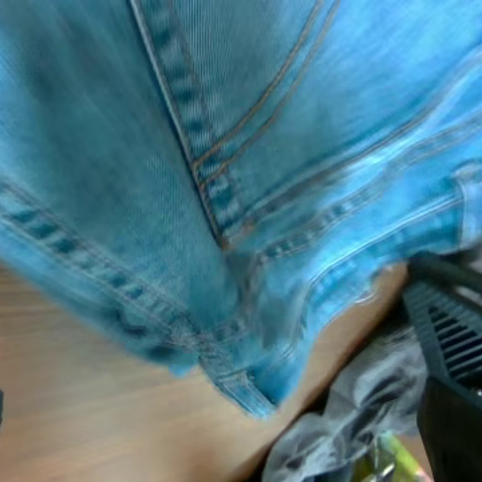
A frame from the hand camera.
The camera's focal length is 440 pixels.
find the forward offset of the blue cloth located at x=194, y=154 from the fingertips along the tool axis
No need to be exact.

Looks like 0.11 m.

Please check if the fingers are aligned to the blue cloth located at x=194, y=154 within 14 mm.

no

